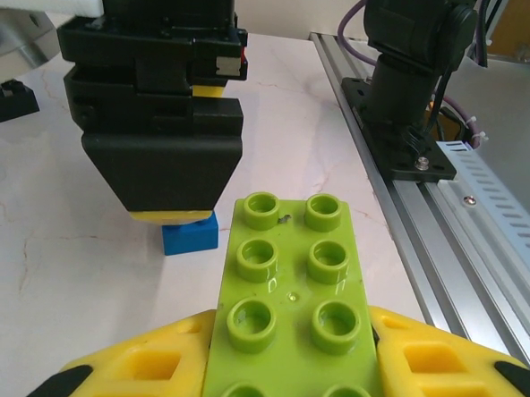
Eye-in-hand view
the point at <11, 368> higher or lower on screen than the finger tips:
lower
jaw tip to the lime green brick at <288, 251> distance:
0.025 metres
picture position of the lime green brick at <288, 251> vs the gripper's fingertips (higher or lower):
higher
